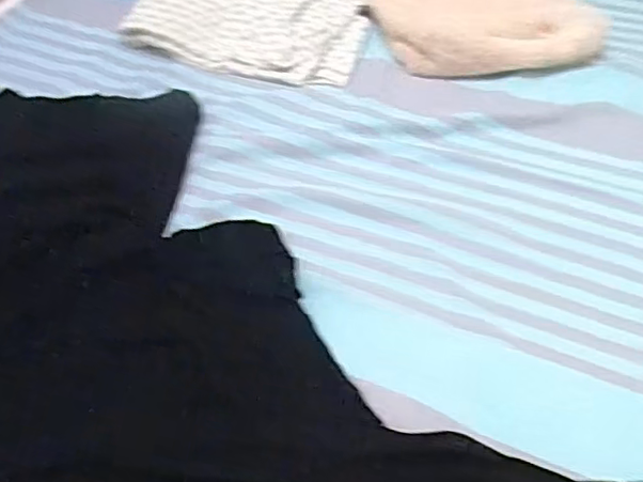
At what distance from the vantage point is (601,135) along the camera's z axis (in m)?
0.81

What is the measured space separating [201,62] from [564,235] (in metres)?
0.53

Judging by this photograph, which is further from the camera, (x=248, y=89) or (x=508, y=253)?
(x=248, y=89)

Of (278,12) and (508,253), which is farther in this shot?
(278,12)

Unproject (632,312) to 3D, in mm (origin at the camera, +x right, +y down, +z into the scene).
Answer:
(296, 69, 621)

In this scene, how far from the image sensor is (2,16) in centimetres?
97.8

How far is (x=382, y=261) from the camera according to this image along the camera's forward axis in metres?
0.65

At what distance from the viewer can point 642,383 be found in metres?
0.58

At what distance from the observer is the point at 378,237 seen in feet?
2.18

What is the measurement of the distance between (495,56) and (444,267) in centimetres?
35.2

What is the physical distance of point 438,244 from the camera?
0.67 meters

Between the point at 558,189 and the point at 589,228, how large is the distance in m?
0.06

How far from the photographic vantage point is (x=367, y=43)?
2.976ft

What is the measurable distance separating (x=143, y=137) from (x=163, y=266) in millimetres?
217

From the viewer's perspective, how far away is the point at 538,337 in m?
0.61

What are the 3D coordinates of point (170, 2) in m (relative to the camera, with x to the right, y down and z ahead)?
(-0.215, -0.338, 0.918)

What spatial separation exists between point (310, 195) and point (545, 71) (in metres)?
0.45

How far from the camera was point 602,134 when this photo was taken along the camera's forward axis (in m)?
0.81

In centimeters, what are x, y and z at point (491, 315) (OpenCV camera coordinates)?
(16.5, 7.3, 62.7)

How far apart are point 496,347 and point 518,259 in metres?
0.11

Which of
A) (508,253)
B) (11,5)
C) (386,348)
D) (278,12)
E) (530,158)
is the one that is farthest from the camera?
(11,5)

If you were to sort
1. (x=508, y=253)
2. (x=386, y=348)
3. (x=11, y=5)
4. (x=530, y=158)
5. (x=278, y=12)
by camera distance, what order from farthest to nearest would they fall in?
(x=11, y=5)
(x=278, y=12)
(x=530, y=158)
(x=508, y=253)
(x=386, y=348)

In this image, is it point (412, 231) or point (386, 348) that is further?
point (412, 231)
